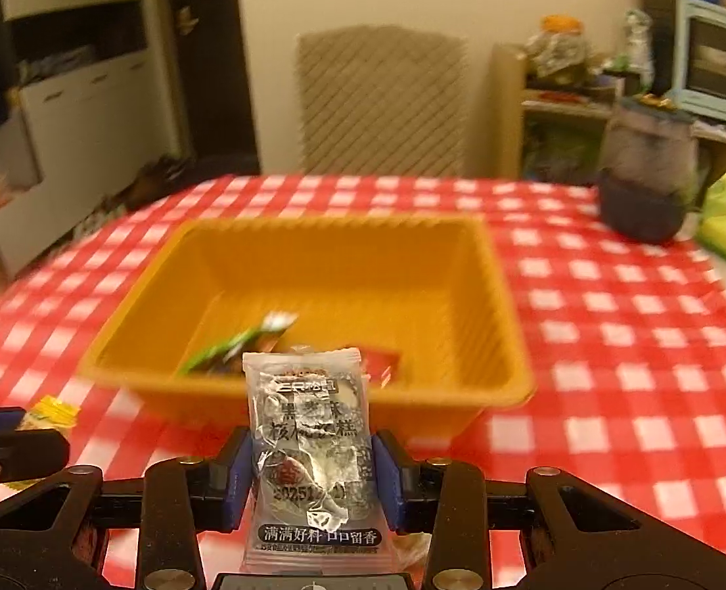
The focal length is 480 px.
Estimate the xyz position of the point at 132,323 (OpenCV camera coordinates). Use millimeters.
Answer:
(-164, 19, 324)

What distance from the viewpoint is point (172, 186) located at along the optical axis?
2873mm

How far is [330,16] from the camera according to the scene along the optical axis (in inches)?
50.02

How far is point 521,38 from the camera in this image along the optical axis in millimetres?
1216

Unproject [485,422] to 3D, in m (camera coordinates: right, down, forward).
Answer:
(0.084, 0.084, 0.316)

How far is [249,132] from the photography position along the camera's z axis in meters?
3.132

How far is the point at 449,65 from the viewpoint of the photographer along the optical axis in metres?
1.118

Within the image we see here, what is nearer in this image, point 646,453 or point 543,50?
point 646,453

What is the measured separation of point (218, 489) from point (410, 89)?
1.214 m

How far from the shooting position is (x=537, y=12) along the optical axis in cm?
116.8

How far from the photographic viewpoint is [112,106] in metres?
2.451

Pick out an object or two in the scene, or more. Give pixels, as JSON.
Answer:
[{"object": "clear silver snack packet", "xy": [309, 453]}]

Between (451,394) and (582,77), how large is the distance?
1.157 metres

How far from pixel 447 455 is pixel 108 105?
285.9cm

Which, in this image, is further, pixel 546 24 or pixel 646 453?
pixel 546 24

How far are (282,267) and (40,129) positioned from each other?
87.65 inches

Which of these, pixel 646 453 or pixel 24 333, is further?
pixel 24 333

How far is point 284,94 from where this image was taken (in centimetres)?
142.0
